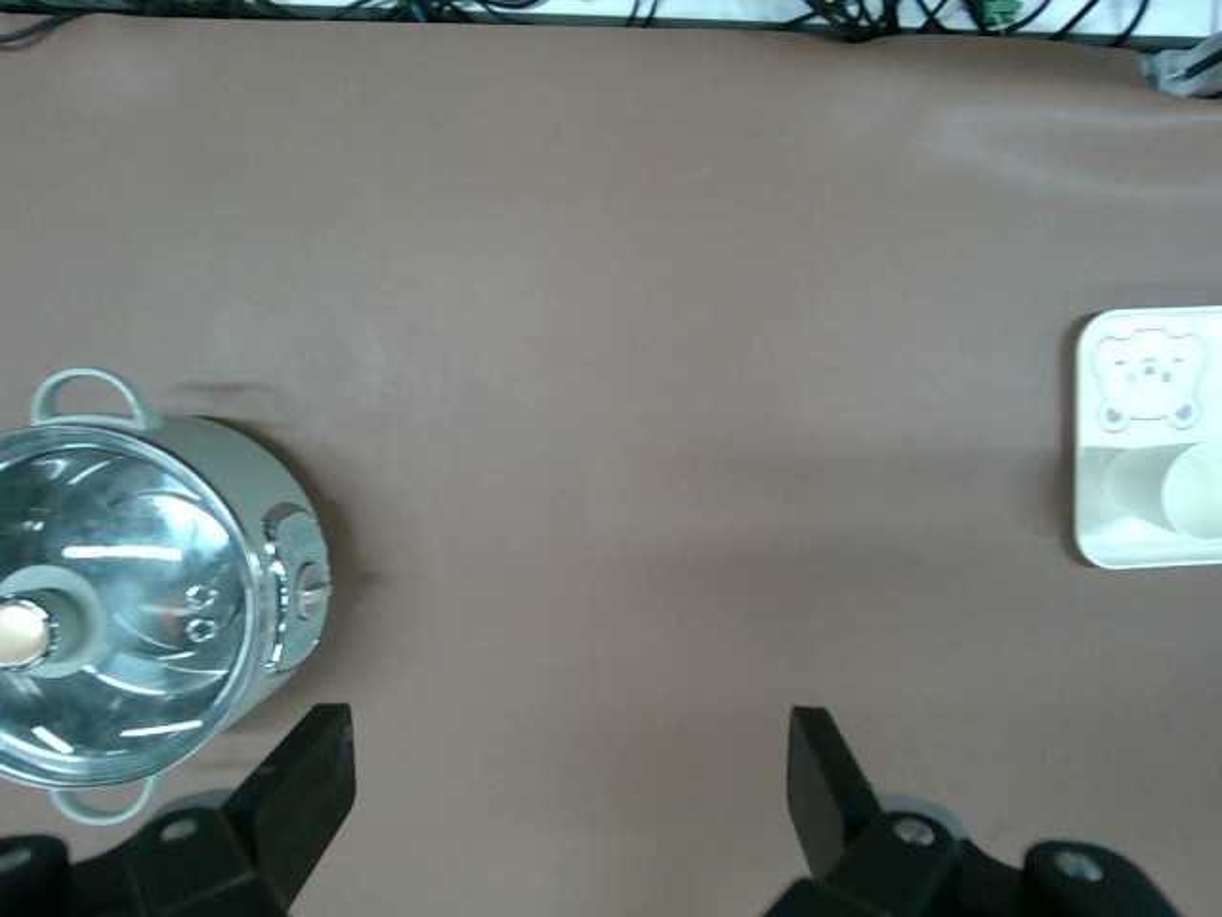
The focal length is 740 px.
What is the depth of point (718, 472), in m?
0.623
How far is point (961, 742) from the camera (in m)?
0.649
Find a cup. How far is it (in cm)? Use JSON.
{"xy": [1165, 486], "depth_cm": 54.7}
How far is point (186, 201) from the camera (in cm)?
59.0
